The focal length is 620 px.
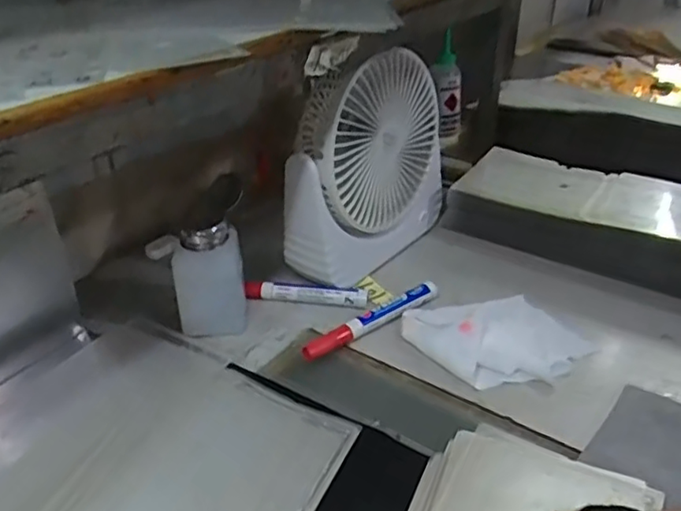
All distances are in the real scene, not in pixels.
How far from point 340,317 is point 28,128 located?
337 mm

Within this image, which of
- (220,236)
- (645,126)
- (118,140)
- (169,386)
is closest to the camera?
(118,140)

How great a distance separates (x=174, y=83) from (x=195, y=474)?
0.248 metres

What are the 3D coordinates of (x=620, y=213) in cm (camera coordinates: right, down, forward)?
(26.9, -4.1, 59.7)

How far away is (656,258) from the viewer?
55.9 cm

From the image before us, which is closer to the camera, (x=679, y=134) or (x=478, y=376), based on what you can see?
(x=478, y=376)

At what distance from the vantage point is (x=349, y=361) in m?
0.512

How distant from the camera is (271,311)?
0.575 metres

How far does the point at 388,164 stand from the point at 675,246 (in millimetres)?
263

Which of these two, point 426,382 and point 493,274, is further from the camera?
point 493,274

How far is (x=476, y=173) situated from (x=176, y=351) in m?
0.376

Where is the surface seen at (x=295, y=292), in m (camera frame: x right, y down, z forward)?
(-0.041, 0.035, 0.576)

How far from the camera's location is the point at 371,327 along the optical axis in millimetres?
539

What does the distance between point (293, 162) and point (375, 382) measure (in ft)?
0.644

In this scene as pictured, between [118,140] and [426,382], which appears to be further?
[426,382]

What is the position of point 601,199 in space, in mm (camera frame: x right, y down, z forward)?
(261, -56, 621)

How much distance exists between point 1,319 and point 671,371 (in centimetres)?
52.5

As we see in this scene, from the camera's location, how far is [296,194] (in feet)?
1.789

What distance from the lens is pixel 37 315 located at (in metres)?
0.507

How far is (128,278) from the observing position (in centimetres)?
63.2

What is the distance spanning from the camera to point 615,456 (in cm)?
41.0

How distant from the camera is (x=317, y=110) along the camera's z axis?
1.835 ft

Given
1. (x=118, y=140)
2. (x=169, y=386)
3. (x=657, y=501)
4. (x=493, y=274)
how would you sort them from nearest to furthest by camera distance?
(x=118, y=140) → (x=657, y=501) → (x=169, y=386) → (x=493, y=274)
